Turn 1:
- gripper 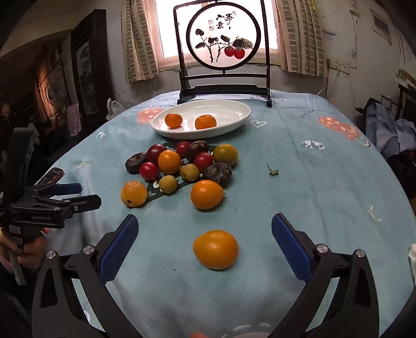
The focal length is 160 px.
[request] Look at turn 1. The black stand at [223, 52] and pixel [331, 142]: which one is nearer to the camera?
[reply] The nearer one is pixel [331, 142].
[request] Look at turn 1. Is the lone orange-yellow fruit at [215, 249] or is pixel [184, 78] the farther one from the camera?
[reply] Pixel [184, 78] is farther.
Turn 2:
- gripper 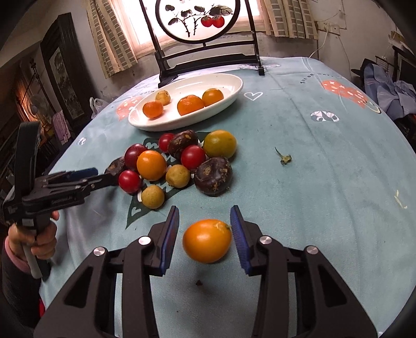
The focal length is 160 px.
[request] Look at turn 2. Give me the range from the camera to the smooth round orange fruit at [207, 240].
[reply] I'd estimate 0.106 m.
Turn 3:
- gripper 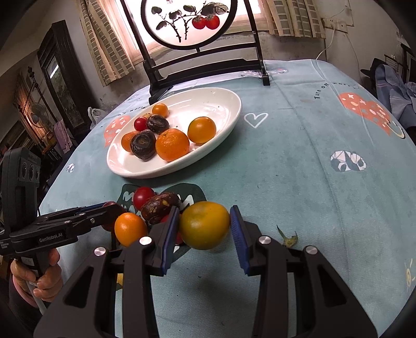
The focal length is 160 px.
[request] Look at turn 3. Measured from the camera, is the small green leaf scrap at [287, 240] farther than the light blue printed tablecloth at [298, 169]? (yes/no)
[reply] no
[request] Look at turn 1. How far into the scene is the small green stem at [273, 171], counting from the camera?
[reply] The small green stem at [273, 171] sits about 0.228 m away.
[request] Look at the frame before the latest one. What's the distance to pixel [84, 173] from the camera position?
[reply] It's 0.211 m away.
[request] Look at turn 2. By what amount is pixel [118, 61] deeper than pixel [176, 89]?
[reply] The gap is 0.498 m.
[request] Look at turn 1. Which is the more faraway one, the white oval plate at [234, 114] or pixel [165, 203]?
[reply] The white oval plate at [234, 114] is the farther one.
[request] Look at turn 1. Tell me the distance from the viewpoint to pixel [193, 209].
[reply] Close to 0.197 m.
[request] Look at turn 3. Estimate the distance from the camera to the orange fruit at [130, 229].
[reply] About 0.141 m from the camera.
